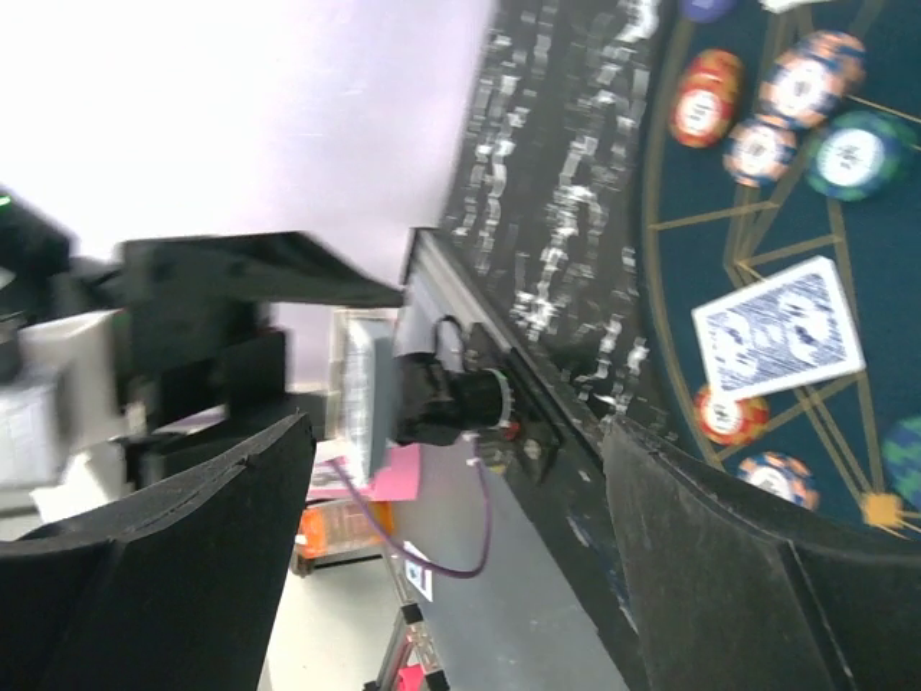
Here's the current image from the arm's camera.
> From the camera, how far is the blue-white playing-card box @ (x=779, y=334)?
About 32.7 cm.
> The blue-white playing-card box, left of the hand or right of it?
Right.
